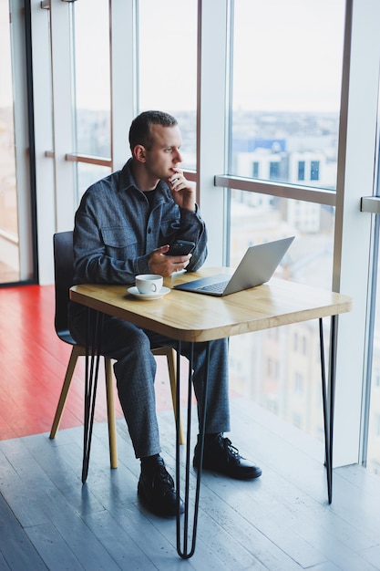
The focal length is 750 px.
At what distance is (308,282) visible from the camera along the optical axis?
10.0ft

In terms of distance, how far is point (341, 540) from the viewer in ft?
7.45

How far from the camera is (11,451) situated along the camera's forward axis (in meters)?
2.93

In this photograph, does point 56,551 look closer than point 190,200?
Yes

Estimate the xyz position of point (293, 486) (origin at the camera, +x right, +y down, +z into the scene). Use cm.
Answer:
(36, 70, 262)

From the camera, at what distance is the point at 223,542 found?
227 centimetres

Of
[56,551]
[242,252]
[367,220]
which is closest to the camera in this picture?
[56,551]

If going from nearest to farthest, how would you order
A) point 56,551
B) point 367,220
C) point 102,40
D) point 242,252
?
point 56,551
point 367,220
point 242,252
point 102,40

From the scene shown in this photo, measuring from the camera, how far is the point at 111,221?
265cm

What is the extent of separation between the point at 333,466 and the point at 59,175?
3.60 m

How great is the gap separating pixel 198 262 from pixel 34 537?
3.61ft

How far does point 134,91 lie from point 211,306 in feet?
8.60

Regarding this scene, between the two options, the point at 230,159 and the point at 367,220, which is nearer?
the point at 367,220

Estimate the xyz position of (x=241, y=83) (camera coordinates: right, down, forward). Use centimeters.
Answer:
(23, -93, 346)

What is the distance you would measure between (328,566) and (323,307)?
742 millimetres

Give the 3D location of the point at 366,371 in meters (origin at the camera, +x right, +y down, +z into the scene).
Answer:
(0.65, 0.32, 2.79)

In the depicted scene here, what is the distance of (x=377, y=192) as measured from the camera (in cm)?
262

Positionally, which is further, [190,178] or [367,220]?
[190,178]

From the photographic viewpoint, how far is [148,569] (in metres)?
2.13

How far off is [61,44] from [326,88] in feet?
10.2

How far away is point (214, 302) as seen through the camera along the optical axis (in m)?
2.33

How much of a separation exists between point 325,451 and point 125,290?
90 cm

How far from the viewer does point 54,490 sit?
2609mm
